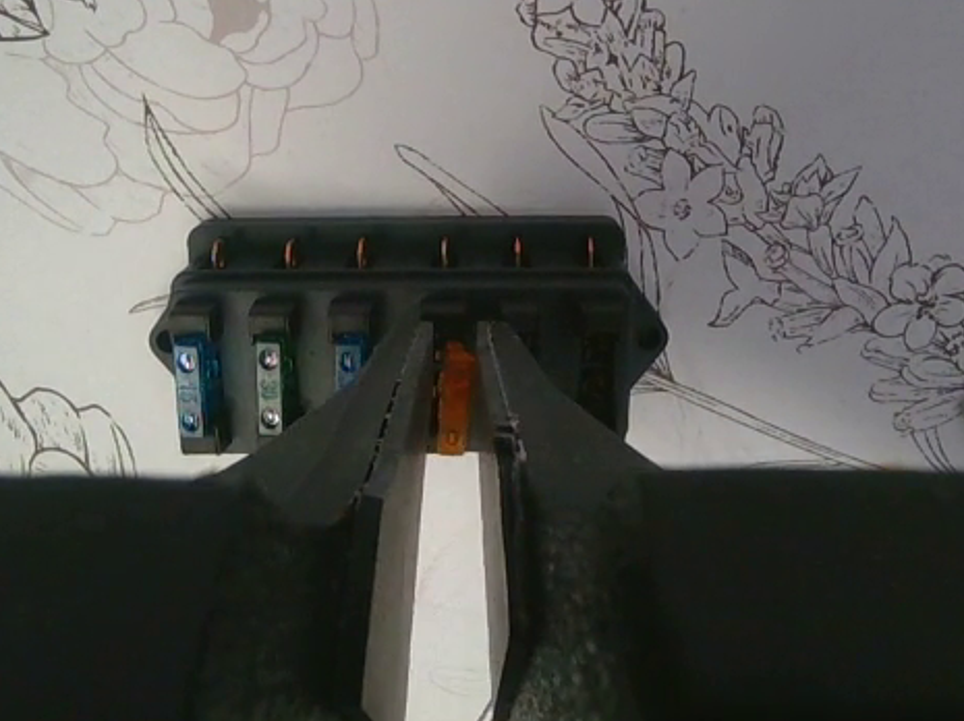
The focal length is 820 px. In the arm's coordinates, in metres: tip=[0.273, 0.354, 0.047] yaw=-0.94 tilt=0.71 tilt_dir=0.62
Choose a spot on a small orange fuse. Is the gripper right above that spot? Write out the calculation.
Small orange fuse: at (461, 363)
Going straight down, the gripper lands at: (434, 334)
Error right in the picture ≈ 0.005 m
Error up in the picture ≈ -0.004 m
Picture right, in the arm's axes = (cos(yaw), sin(yaw)) = (cos(-0.94), sin(-0.94)) = (0.590, -0.808)
Picture up, in the arm's axes = (-sin(yaw), cos(yaw)) = (0.808, 0.590)
Move = error right × picture right + error up × picture up = 0.005 × (0.590, -0.808) + (-0.004) × (0.808, 0.590) = (0.000, -0.006) m
Target = tip + move = (0.273, 0.354) + (0.000, -0.006) = (0.273, 0.348) m
Length of the move = √(0.000² + (-0.006)²) = 0.006 m
Lined up (within 0.02 m)? 0.006 < 0.02, so yes
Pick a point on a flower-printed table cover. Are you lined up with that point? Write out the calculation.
Flower-printed table cover: at (763, 1)
Going straight down, the gripper lands at: (434, 334)
Error right in the picture ≈ 0.069 m
Error up in the picture ≈ 0.064 m
Picture right, in the arm's axes = (cos(yaw), sin(yaw)) = (cos(-0.94), sin(-0.94)) = (0.590, -0.808)
Picture up, in the arm's axes = (-sin(yaw), cos(yaw)) = (0.808, 0.590)
Move = error right × picture right + error up × picture up = 0.069 × (0.590, -0.808) + 0.064 × (0.808, 0.590) = (0.092, -0.018) m
Target = tip + move = (0.273, 0.354) + (0.092, -0.018) = (0.365, 0.336) m
Length of the move = √(0.092² + (-0.018)²) = 0.094 m
Lined up (within 0.02 m)? 0.094 ≥ 0.02, so no
